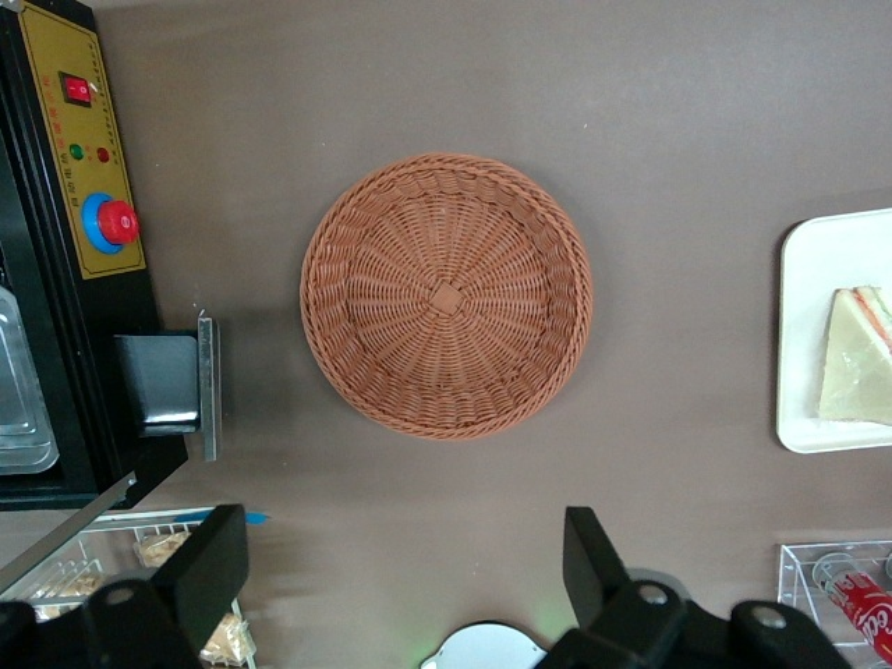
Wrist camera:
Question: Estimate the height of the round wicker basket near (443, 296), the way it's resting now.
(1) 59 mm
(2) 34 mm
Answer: 1

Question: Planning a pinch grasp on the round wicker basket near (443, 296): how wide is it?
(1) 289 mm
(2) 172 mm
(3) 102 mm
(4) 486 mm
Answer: 1

